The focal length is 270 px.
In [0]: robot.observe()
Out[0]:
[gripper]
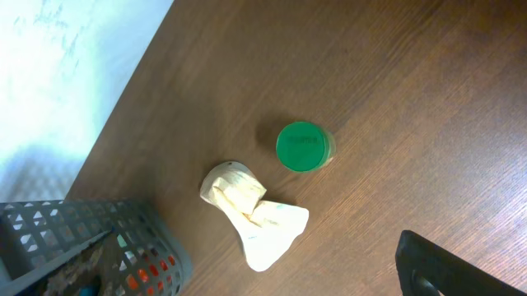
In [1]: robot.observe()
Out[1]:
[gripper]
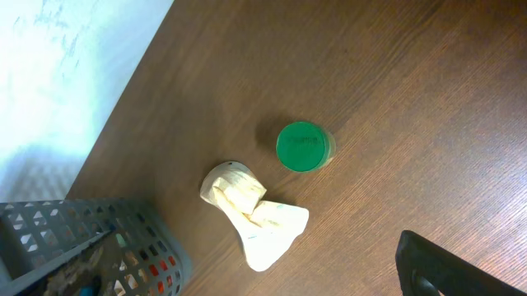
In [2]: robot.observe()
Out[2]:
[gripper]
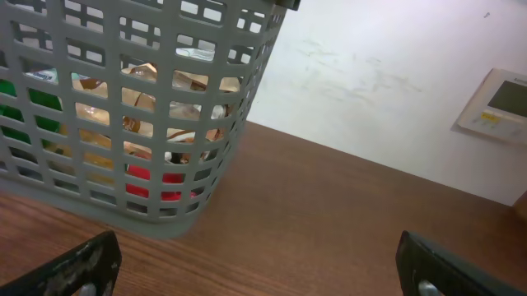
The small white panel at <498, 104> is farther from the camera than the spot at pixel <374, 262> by 0.170 m.
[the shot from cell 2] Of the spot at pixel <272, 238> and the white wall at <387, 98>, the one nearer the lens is the spot at pixel <272, 238>.
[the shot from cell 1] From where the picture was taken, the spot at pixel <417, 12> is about 0.364 m away.
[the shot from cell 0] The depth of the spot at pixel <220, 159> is 0.493 m.
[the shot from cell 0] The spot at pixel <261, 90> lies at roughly 0.460 m from the camera.
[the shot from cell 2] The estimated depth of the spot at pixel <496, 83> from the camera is 0.504 m.
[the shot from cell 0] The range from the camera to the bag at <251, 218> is 0.403 m.
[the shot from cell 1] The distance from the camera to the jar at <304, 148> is 0.344 m.
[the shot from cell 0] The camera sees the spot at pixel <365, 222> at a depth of 0.392 m.
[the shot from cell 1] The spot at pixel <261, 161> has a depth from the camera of 0.460 m.
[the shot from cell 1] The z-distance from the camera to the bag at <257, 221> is 0.398 m.
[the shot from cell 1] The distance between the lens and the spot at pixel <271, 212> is 0.394 m.
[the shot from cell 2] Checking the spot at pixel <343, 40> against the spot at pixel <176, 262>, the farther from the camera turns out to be the spot at pixel <343, 40>.
